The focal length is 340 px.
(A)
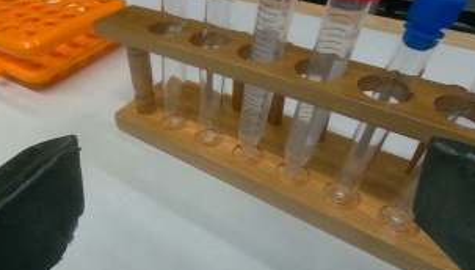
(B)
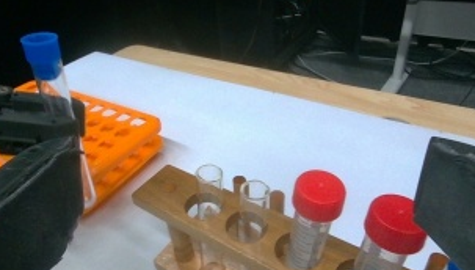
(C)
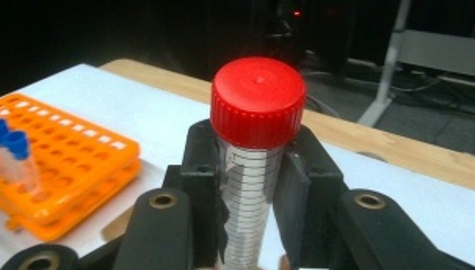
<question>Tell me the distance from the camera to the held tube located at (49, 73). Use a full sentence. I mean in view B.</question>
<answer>The depth of the held tube located at (49, 73) is 162 mm.</answer>
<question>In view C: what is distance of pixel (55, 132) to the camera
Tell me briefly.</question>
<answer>Along the camera's viewing axis, pixel (55, 132) is 368 mm out.</answer>
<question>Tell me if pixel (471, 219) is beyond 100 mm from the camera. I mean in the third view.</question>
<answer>yes</answer>
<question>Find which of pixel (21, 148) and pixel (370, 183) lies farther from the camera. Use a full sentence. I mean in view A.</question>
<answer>When pixel (21, 148) and pixel (370, 183) are compared by camera distance, the farther is pixel (21, 148).</answer>
